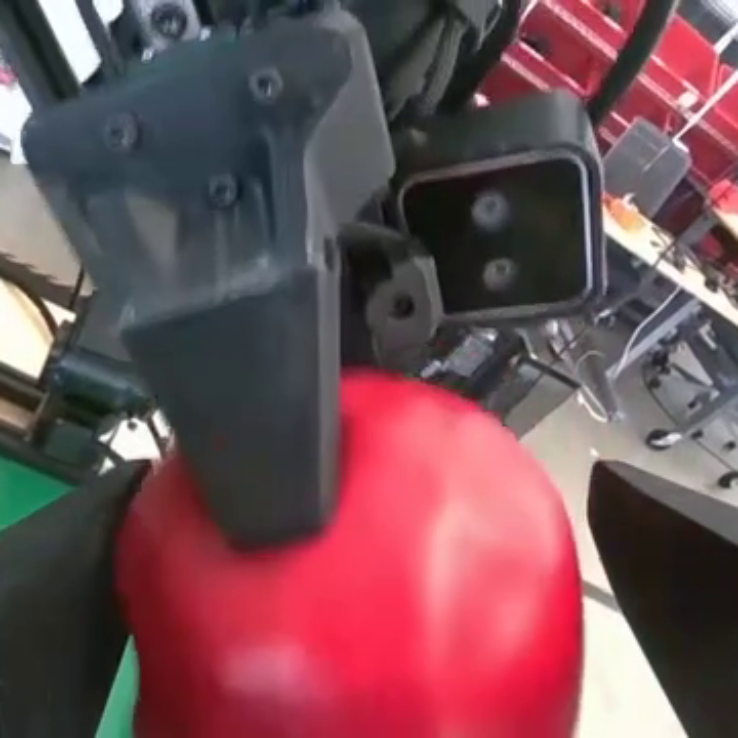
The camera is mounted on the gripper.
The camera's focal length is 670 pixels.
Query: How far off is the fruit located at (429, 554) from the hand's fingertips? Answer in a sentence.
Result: The fruit located at (429, 554) lies roughly 30 millimetres from the fingertips.
